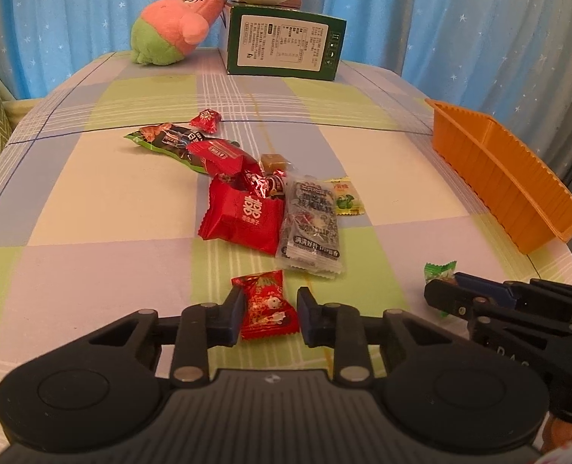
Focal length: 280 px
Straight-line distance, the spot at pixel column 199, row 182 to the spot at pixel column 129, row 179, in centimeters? 6.7cm
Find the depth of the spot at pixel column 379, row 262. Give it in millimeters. 215mm
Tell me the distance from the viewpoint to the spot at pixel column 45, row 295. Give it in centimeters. 14.1cm
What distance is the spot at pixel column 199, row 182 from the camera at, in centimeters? 24.0cm
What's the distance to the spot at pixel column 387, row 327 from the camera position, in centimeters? 8.9cm
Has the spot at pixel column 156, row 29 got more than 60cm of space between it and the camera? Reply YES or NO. NO
